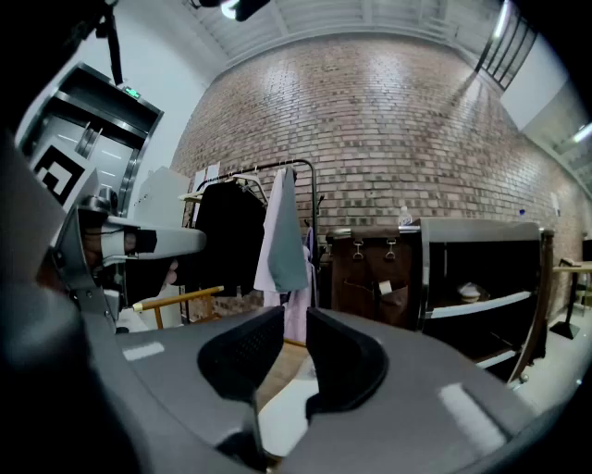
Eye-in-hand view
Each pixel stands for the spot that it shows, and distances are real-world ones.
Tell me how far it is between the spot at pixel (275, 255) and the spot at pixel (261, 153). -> About 1102 mm
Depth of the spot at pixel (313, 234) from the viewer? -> About 684 mm
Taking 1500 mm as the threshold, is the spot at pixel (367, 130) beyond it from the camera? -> No
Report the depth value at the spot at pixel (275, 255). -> About 478 mm
